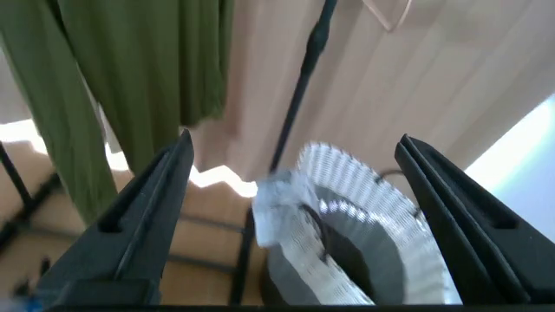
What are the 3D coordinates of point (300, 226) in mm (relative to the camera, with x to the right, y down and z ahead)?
(50, 152, 618)

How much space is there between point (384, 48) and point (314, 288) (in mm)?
651

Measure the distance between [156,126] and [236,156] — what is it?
0.47m

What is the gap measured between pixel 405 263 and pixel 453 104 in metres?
0.52

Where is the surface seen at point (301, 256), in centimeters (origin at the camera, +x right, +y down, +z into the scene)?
(5.4, 22.6, 63.7)

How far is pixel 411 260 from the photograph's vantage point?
727 mm

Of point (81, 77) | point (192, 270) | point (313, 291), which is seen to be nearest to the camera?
point (81, 77)

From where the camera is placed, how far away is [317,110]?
0.93 meters

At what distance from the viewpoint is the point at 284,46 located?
2.588ft

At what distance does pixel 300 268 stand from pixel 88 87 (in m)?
0.56

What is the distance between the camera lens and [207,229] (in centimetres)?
100.1

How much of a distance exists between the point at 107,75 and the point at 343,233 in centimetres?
78.8

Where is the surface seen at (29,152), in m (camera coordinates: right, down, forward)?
(-0.903, -0.016, 1.008)

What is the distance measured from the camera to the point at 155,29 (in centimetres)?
50.0

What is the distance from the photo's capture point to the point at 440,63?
79.9 centimetres

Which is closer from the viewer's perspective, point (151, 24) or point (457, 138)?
point (151, 24)

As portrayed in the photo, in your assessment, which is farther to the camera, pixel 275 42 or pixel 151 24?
pixel 275 42

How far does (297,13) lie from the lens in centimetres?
72.5

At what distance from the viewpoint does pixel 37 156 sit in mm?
1006

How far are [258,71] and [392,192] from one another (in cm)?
52.1

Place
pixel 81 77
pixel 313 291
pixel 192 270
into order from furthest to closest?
pixel 192 270, pixel 313 291, pixel 81 77

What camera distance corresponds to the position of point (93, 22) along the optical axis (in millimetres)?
418

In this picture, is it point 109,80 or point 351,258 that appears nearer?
point 109,80
